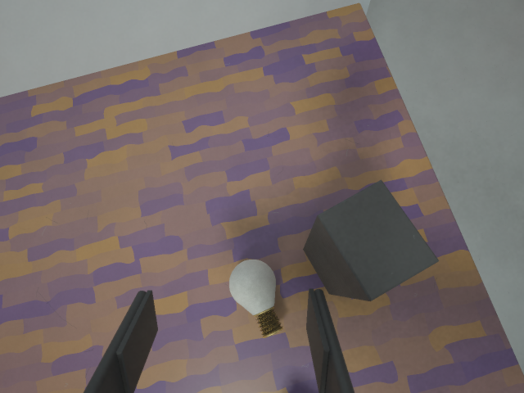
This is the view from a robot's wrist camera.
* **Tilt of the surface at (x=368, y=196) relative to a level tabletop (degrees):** 0
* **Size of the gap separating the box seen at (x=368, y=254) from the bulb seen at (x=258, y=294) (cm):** 3.0
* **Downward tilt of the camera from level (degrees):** 73
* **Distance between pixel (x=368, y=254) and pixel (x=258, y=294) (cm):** 11.2
